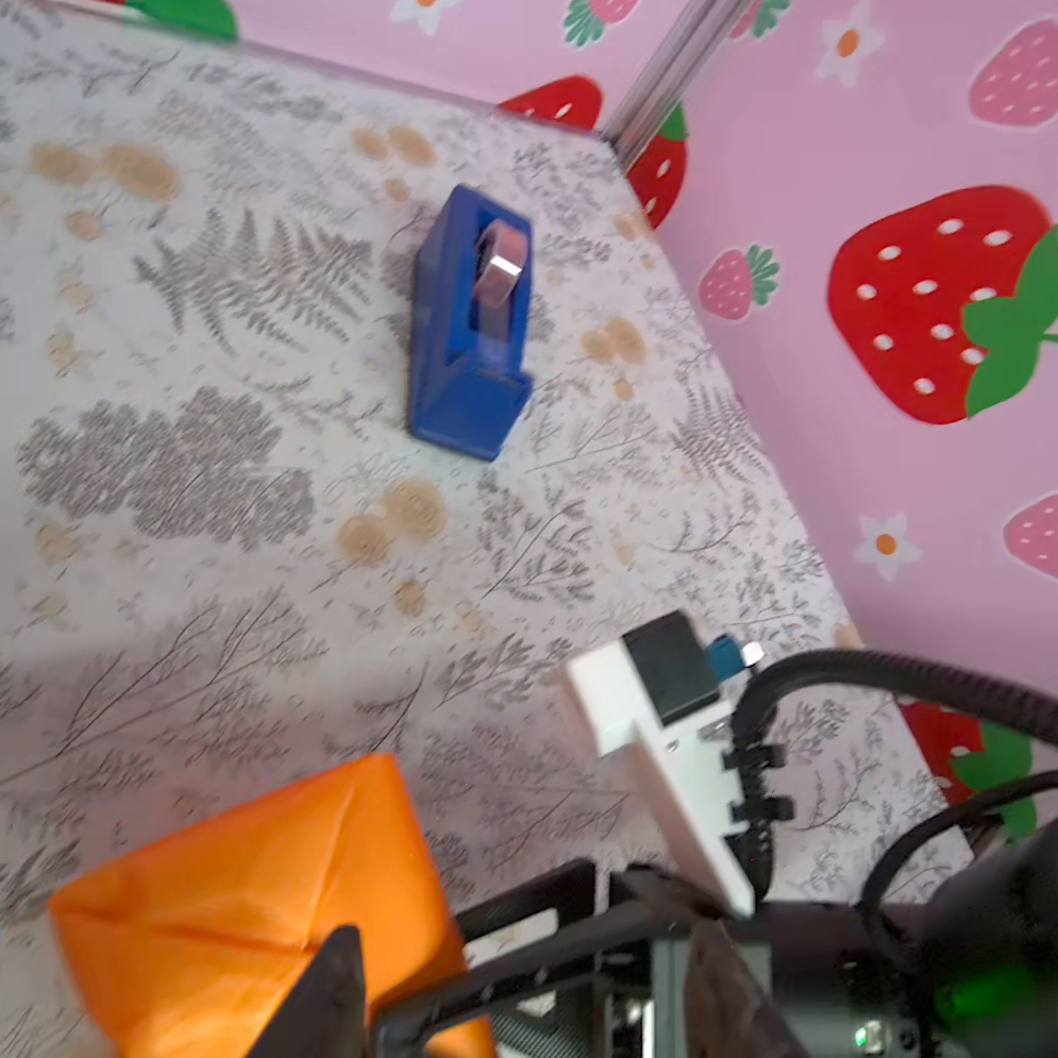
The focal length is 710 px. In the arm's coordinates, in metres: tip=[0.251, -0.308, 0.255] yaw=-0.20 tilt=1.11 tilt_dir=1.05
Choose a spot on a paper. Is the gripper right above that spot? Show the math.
Paper: pixel (224, 911)
Where the gripper would land: (201, 992)
Error right in the picture ≈ -0.020 m, after correcting for the viewing angle (in raw pixels, the point is right of the landing spot)
Error up in the picture ≈ 0.013 m
Picture right, in the arm's axes = (cos(yaw), sin(yaw)) = (cos(-0.20), sin(-0.20)) = (0.980, -0.199)
Picture up, in the arm's axes = (-sin(yaw), cos(yaw)) = (0.199, 0.980)
Move = error right * picture right + error up * picture up = -0.020 * (0.980, -0.199) + 0.013 * (0.199, 0.980) = (-0.017, 0.017) m
Goal = tip + move = (0.251, -0.308) + (-0.017, 0.017) = (0.234, -0.291) m
Distance to move = sqrt((-0.017)^2 + 0.017^2) = 0.024 m
Lined up (within 0.02 m)? 0.024 >= 0.02, so no
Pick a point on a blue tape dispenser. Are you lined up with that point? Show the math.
Blue tape dispenser: pixel (471, 329)
Where the gripper would land: (201, 992)
Error right in the picture ≈ 0.068 m
Error up in the picture ≈ 0.311 m
Picture right, in the arm's axes = (cos(yaw), sin(yaw)) = (cos(-0.20), sin(-0.20)) = (0.980, -0.199)
Picture up, in the arm's axes = (-sin(yaw), cos(yaw)) = (0.199, 0.980)
Move = error right * picture right + error up * picture up = 0.068 * (0.980, -0.199) + 0.311 * (0.199, 0.980) = (0.129, 0.291) m
Goal = tip + move = (0.251, -0.308) + (0.129, 0.291) = (0.380, -0.017) m
Distance to move = sqrt(0.129^2 + 0.291^2) = 0.318 m
Lined up (within 0.02 m)? 0.318 >= 0.02, so no
